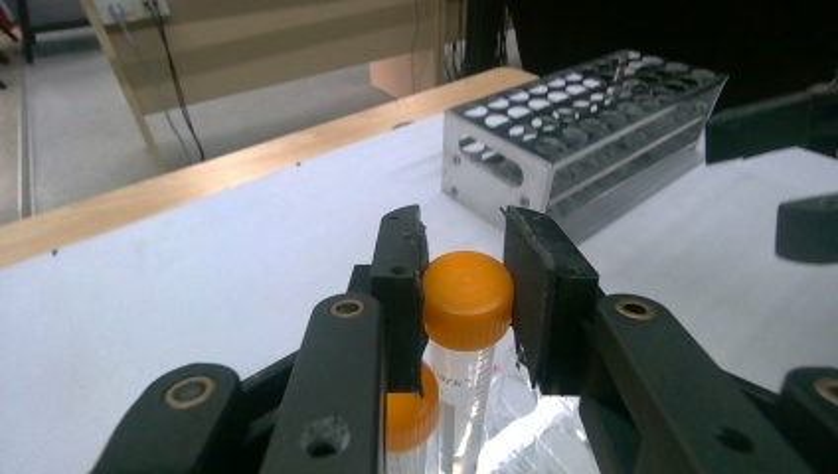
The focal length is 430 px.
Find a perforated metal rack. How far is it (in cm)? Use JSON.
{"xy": [568, 145], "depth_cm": 28.4}
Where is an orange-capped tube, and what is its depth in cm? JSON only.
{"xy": [467, 283], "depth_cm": 9.1}
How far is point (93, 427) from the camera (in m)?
0.214
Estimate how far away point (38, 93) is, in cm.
241.1
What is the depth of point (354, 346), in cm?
6.2
